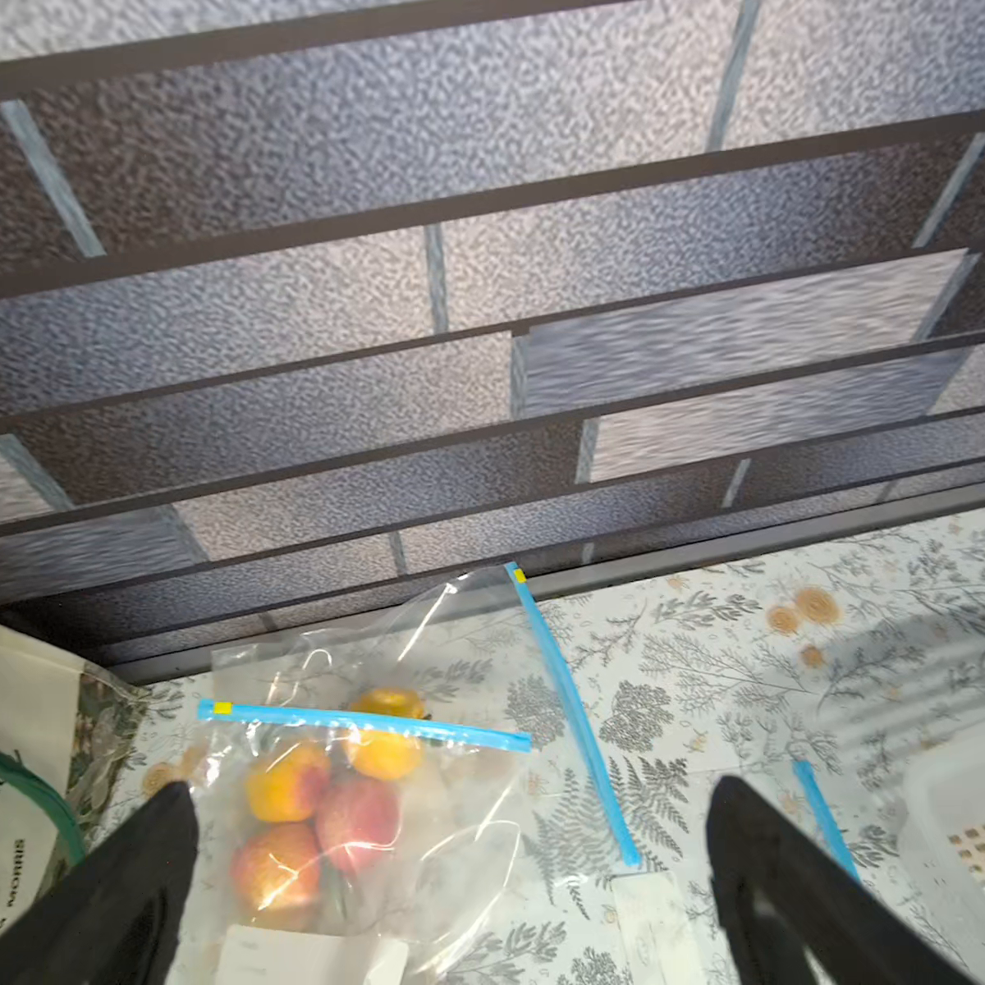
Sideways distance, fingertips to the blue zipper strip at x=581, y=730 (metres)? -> Right by 0.121 meters
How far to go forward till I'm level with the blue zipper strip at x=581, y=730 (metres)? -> 0.285 meters
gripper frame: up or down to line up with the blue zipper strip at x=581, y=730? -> Down
